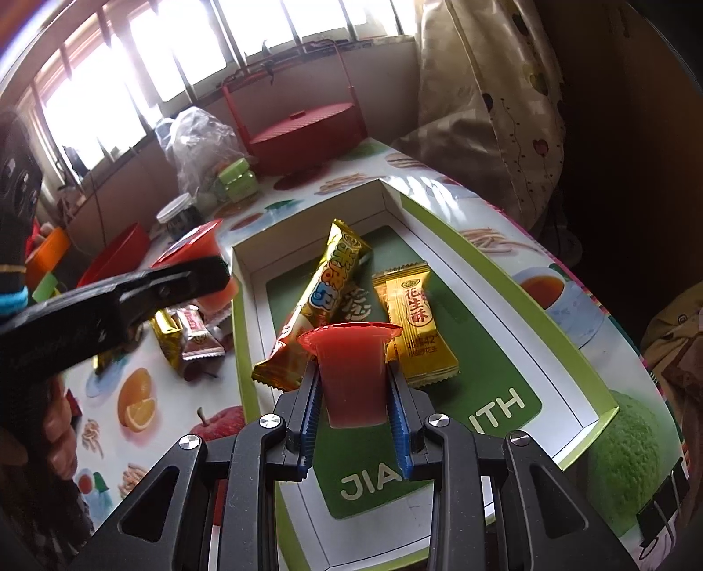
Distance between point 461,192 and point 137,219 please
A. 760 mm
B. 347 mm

A

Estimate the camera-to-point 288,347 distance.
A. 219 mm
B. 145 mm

B

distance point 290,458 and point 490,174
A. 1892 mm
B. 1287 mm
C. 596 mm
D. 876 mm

C

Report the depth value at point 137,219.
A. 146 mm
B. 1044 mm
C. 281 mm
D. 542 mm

D

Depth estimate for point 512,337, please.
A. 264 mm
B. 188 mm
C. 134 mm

C

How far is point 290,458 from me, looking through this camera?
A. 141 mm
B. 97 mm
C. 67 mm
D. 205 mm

C

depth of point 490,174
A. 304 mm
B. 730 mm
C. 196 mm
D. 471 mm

D

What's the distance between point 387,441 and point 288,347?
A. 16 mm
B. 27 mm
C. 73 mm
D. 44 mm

C

